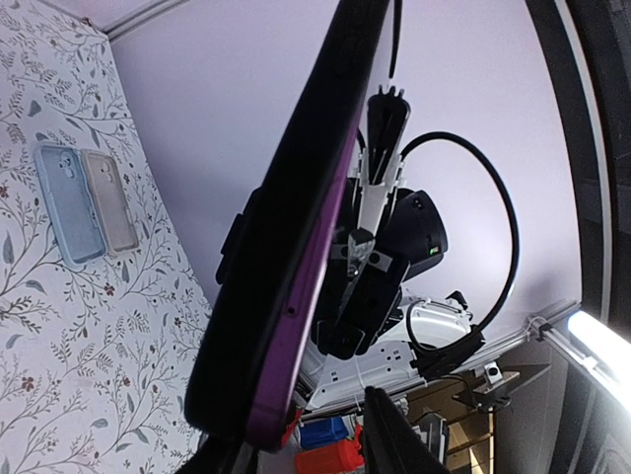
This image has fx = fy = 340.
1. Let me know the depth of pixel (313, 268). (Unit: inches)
Around 2.4 in.
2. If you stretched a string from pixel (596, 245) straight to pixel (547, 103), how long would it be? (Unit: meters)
Close to 2.142 m.
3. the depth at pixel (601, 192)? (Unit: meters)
1.545 m or so.
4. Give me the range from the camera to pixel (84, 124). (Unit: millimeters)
397 mm.
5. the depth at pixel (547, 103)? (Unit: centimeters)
Maybe 62.6 cm.
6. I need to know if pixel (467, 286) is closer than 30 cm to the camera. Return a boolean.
False
